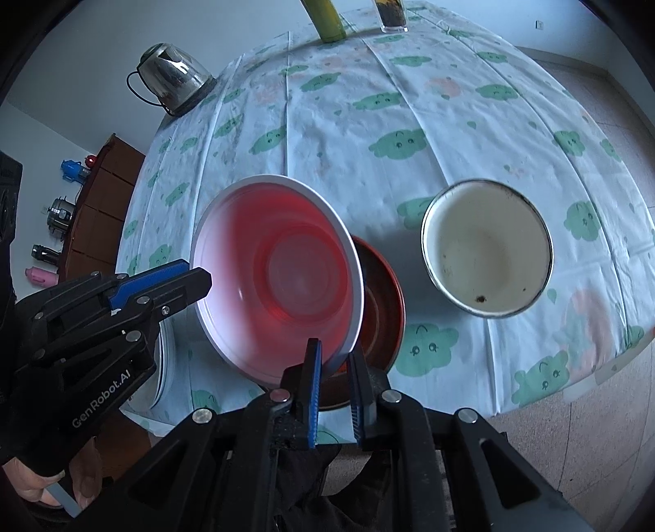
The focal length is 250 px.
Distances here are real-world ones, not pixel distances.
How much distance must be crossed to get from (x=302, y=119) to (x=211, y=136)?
21.3 cm

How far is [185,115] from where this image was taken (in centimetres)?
49.7

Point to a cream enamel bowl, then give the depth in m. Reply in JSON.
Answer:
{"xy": [487, 246], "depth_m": 0.189}

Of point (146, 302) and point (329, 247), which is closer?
point (146, 302)

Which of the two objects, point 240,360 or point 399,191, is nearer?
point 240,360

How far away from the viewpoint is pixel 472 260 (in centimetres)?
19.3

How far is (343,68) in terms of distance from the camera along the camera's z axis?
31.6cm

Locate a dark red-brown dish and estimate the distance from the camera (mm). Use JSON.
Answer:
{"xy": [381, 299], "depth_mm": 152}

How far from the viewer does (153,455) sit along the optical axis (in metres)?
0.045

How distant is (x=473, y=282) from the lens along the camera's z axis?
0.619ft

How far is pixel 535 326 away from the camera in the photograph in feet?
0.524

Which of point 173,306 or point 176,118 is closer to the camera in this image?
point 173,306

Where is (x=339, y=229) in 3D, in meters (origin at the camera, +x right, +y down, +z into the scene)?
(0.004, -0.022, 0.106)

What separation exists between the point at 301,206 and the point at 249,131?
1.028 feet

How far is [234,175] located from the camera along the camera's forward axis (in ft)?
1.060

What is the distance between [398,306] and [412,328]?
0.215 ft

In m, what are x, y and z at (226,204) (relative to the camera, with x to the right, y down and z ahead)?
(-0.060, -0.045, 0.133)

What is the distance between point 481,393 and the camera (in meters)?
0.165

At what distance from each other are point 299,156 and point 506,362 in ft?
1.036
